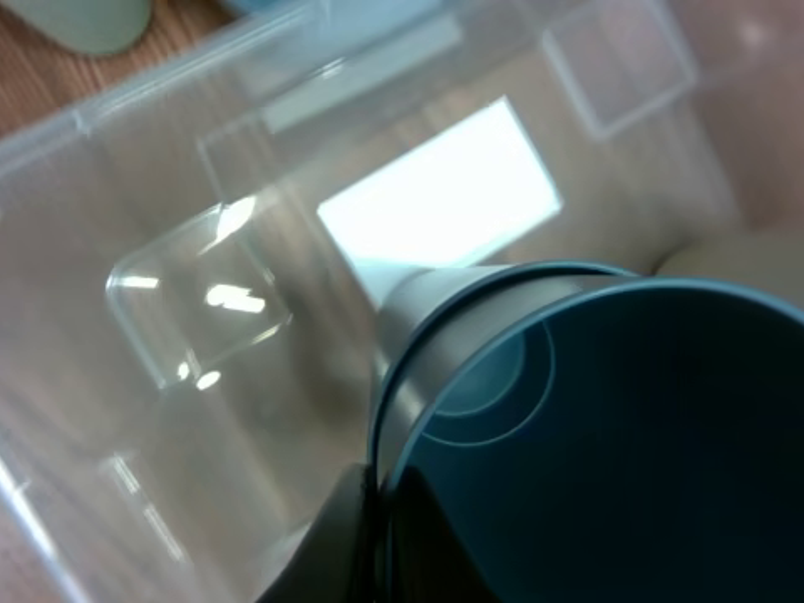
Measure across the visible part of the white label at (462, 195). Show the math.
True size: about 12.3 cm
Endpoints: (354, 260), (537, 151)
Apparent size = sqrt((537 - 354)^2 + (260 - 151)^2) = 213 px
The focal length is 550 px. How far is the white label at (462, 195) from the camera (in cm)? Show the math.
Distance from the camera = focal length * true size / apparent size = 550 * 12.3 / 213 = 31.8 cm
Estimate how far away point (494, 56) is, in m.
0.311
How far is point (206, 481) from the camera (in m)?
0.291
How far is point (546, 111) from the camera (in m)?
0.314
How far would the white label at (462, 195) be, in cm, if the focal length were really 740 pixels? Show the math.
Distance from the camera = focal length * true size / apparent size = 740 * 12.3 / 213 = 42.7 cm
